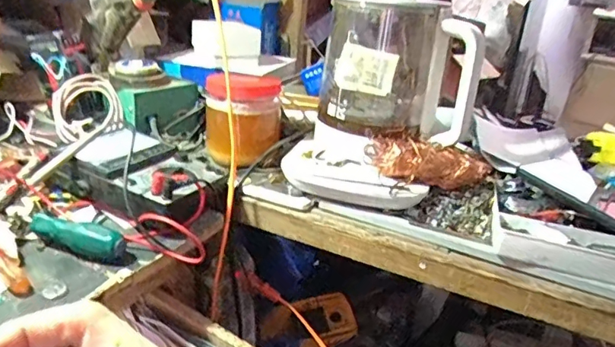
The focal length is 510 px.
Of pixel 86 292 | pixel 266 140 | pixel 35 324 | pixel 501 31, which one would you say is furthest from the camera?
pixel 501 31

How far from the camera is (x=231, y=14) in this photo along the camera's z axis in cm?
103.5

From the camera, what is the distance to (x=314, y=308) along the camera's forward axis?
0.87 m

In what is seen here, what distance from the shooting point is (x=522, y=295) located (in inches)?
18.51

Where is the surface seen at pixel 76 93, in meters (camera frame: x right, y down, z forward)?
(-0.300, -0.103, 0.658)

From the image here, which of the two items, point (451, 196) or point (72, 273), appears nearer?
point (72, 273)

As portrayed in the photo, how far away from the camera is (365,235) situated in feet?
1.75

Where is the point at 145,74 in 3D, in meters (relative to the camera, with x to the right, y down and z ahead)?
(-0.221, -0.134, 0.692)

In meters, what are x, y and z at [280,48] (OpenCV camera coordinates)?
(-0.059, -0.270, 1.102)

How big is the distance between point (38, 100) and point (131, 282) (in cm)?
39.0

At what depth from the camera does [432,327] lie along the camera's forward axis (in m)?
0.86

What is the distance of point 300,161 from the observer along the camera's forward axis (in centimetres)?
58.3

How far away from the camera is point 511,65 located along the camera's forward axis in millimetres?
2069

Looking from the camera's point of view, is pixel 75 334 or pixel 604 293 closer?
pixel 75 334

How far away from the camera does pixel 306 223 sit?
0.56 metres

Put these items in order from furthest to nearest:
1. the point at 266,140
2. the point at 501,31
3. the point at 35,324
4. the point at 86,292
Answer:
the point at 501,31 → the point at 266,140 → the point at 86,292 → the point at 35,324

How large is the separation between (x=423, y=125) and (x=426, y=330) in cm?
41.9

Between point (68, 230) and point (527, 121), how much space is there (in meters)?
0.62

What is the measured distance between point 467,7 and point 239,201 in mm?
1668

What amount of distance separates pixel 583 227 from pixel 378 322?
46.7 centimetres

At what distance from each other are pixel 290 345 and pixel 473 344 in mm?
299

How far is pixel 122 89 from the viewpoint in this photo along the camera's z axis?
0.67 metres

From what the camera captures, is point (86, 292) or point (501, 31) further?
point (501, 31)
